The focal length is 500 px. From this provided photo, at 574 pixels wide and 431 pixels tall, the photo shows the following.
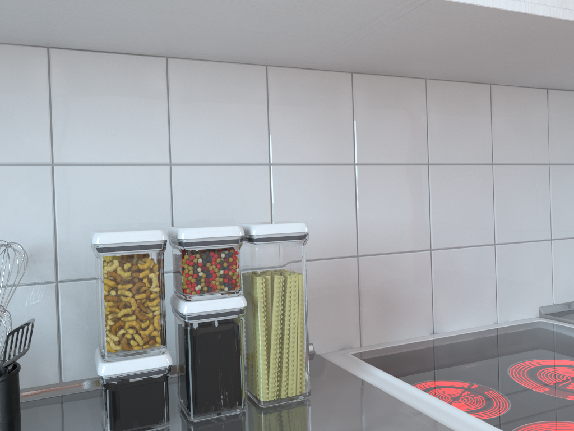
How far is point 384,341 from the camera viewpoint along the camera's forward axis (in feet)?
3.39

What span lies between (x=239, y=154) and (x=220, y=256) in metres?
0.28

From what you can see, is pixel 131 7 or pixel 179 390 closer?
pixel 131 7

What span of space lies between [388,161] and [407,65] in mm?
194

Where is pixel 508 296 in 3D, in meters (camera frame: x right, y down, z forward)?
(0.56, 0.20, 1.17)

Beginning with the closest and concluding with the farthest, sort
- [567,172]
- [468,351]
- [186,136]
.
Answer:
[186,136]
[468,351]
[567,172]

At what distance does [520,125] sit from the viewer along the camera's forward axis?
1185mm

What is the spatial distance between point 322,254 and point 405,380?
283 millimetres

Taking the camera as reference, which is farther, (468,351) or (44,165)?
(468,351)

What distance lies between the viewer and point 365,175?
3.33 feet

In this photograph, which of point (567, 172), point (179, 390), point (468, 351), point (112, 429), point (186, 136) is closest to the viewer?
point (112, 429)

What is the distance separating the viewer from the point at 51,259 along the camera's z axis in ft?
2.58

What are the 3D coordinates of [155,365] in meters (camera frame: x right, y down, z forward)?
(-0.15, 0.20, 0.64)

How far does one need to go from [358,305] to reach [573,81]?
0.73m

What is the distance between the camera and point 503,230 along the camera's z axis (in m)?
1.16

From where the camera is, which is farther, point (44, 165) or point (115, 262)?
point (44, 165)

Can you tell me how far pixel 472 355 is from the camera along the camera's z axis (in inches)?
35.8

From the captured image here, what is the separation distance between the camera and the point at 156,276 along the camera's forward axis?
0.64 metres

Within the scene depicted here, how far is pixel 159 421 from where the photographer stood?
644 mm

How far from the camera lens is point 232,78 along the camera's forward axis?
90 cm

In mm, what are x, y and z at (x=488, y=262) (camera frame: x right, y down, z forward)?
(499, 122, 1145)

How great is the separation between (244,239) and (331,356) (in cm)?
35

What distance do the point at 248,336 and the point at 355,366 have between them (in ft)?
0.82
